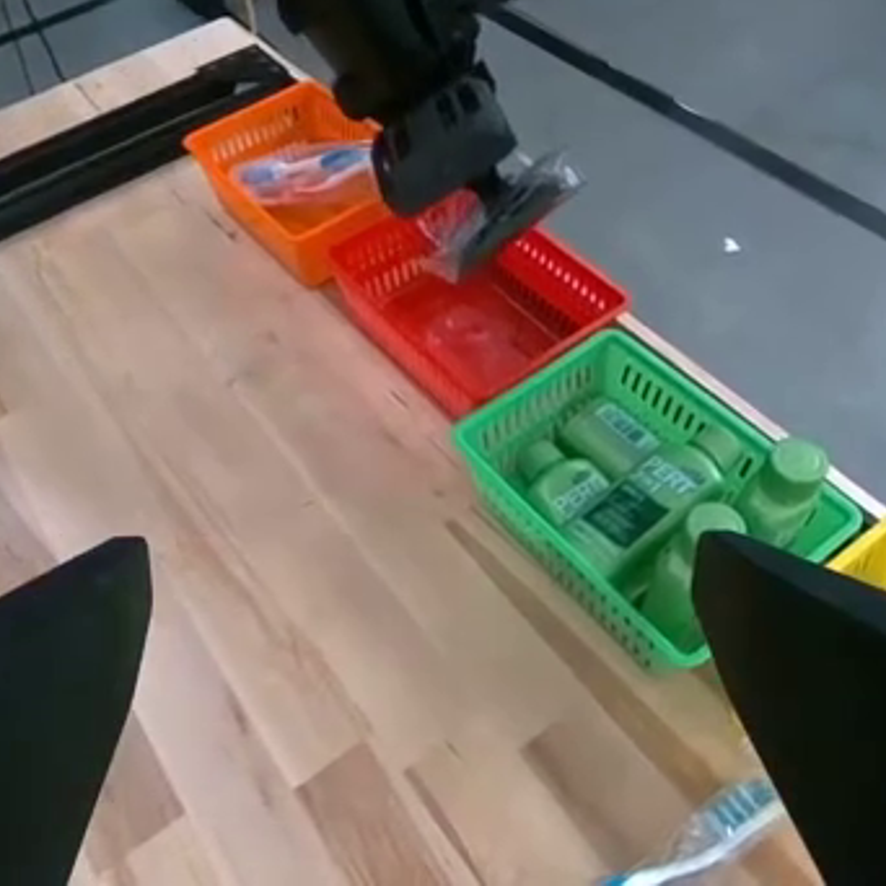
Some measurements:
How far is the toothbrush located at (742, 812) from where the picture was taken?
Around 33.3 centimeters.
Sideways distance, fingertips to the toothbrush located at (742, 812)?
Right: 14.3 centimeters.
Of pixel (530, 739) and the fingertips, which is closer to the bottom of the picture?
Pixel (530, 739).
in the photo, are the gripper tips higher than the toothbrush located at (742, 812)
Yes.
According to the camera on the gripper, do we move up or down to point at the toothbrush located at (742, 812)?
Down.
